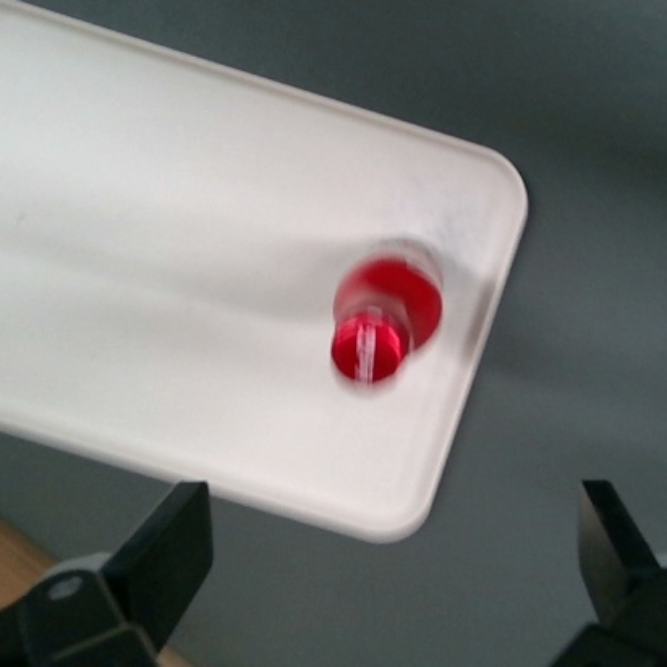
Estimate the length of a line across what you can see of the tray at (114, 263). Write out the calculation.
Actual span: about 27.5 cm
Edge pixels: (119, 465), (242, 74)
Span in the image = sqrt((242 - 119)^2 + (465 - 74)^2) = 410 px
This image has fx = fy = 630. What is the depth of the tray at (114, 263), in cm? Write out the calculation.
Depth = focal length * actual span / span in the image = 630 * 27.5 / 410 = 42.3 cm
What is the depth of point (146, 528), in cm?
11.7
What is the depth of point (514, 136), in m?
0.392
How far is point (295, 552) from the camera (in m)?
0.436
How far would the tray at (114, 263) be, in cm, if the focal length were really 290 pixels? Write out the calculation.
Depth = focal length * actual span / span in the image = 290 * 27.5 / 410 = 19.5 cm
